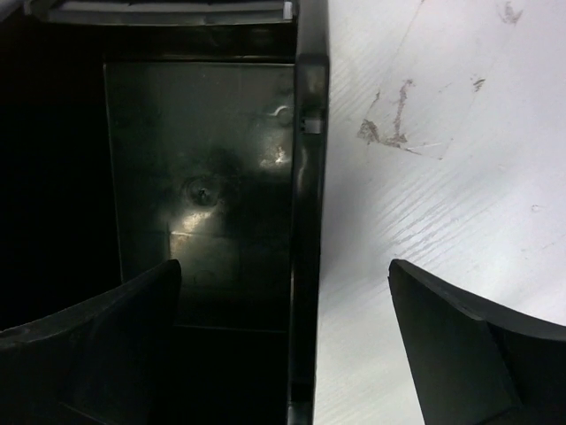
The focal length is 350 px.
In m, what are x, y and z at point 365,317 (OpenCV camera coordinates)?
(0.042, 0.055, 0.193)

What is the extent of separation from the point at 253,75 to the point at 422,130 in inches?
3.38

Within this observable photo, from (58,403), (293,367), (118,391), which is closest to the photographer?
(58,403)

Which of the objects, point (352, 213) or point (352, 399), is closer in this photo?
point (352, 213)

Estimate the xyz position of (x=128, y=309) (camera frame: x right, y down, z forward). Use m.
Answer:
(-0.046, 0.026, 0.099)

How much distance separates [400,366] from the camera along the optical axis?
0.20 meters

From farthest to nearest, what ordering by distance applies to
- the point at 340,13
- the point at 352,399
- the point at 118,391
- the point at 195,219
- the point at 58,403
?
the point at 352,399
the point at 195,219
the point at 340,13
the point at 118,391
the point at 58,403

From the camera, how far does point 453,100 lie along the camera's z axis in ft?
0.54

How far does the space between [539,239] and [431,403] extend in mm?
120

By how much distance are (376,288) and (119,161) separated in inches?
5.97

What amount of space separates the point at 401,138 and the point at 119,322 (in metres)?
0.14

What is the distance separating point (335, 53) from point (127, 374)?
0.503 feet

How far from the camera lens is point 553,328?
0.07 m

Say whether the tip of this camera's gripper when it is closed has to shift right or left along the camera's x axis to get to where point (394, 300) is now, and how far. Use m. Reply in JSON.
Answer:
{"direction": "right", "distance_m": 0.044}

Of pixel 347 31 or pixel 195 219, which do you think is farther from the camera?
pixel 195 219

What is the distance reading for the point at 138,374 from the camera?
0.10m

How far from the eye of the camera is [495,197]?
0.17 meters

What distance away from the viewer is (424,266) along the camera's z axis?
184 mm

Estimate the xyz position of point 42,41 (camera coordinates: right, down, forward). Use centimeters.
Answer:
(-10.0, -7.2, 14.0)

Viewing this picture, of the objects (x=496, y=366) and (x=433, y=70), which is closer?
(x=496, y=366)

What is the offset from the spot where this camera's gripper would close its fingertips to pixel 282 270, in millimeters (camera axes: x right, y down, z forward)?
(-3, 11, 40)

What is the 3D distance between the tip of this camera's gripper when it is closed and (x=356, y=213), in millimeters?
52

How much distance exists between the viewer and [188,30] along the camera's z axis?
5.18 inches

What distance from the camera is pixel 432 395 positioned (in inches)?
4.16

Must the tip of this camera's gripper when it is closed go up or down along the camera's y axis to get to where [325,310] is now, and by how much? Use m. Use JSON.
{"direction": "down", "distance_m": 0.033}

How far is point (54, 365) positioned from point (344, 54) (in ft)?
0.52

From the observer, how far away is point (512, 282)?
0.602 ft
